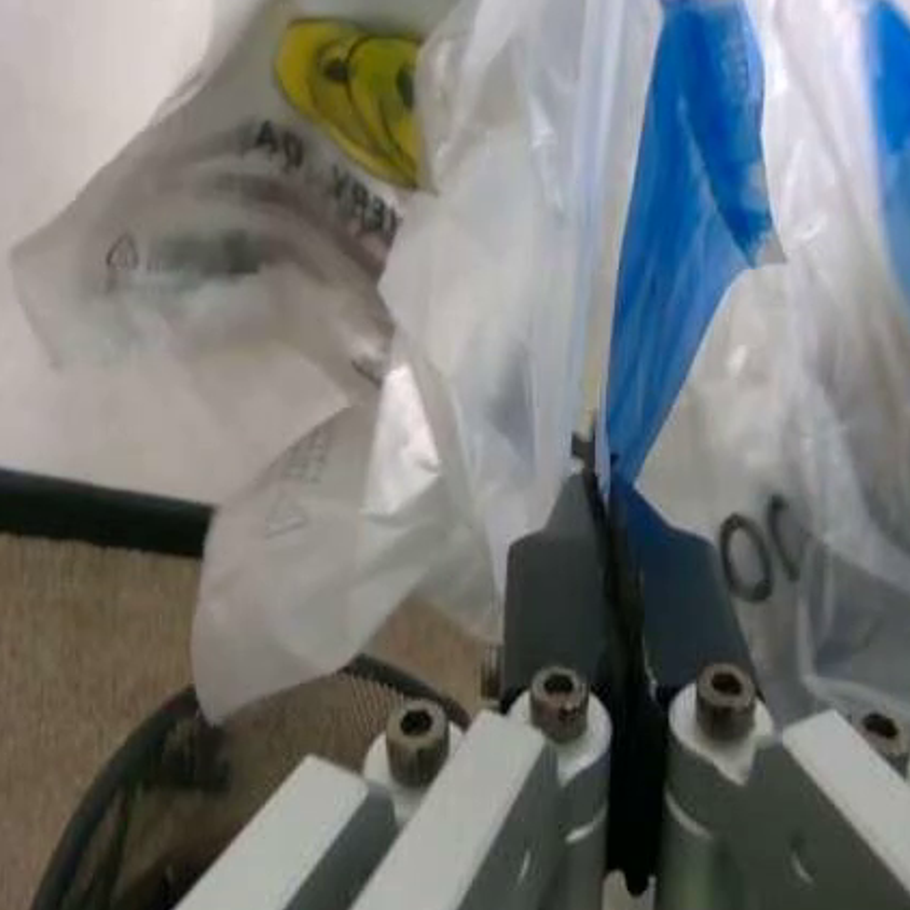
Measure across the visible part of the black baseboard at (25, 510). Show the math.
Physical size ≈ 4.3 cm
Edges: (22, 533), (32, 474)
Size in pixels = √((32 - 22)² + (533 - 474)²) = 60 px
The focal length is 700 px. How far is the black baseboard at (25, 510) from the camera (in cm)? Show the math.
Distance from the camera = focal length × physical size / size in pixels = 700 × 4.3 / 60 = 50.2 cm
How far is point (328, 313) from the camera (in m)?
0.484
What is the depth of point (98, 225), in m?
0.353
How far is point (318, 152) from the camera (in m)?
0.423
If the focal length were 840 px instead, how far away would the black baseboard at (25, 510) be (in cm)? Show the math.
Distance from the camera = focal length × physical size / size in pixels = 840 × 4.3 / 60 = 60.2 cm
